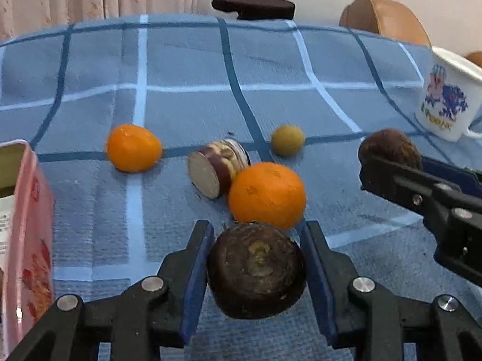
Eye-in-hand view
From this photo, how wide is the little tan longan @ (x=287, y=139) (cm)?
About 2.9 cm, judging by the image.
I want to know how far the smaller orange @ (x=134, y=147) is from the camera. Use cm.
Somewhere near 19.1 cm.
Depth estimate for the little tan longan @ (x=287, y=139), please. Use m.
It's 0.234 m away.
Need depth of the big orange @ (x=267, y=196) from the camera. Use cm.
About 16.2 cm from the camera.
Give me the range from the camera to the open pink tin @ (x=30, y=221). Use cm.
The depth is 11.9 cm.
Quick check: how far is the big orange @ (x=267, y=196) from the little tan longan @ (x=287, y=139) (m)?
0.082 m
